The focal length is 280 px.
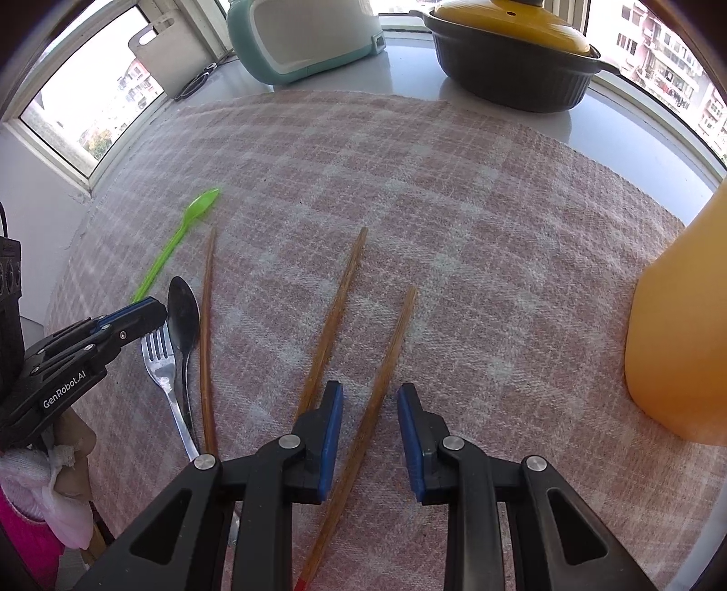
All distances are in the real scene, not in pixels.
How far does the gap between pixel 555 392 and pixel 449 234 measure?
0.327 feet

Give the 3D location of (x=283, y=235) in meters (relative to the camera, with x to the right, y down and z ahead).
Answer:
(-0.052, -0.051, 0.166)

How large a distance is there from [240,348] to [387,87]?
26.1 cm

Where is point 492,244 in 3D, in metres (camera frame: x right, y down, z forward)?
(0.068, -0.039, 0.137)

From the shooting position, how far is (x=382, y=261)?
14.7 cm

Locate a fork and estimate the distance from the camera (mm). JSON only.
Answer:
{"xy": [164, 373], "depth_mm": 155}

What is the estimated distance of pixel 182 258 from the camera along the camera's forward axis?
0.604 feet

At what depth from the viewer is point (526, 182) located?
0.144 metres

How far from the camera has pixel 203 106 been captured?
0.943 feet

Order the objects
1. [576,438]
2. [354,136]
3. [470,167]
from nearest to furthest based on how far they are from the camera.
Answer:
[576,438] < [470,167] < [354,136]

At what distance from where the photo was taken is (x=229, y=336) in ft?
0.507

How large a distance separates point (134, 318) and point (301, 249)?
0.389 ft

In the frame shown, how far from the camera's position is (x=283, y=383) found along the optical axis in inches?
5.50

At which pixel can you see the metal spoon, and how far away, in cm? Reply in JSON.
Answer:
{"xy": [184, 318], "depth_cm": 15.9}

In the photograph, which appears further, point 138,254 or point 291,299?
point 138,254

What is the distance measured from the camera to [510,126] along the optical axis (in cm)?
15.8

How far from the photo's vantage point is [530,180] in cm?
14.4

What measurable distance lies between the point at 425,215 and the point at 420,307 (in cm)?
5.5

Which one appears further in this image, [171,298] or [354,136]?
[354,136]
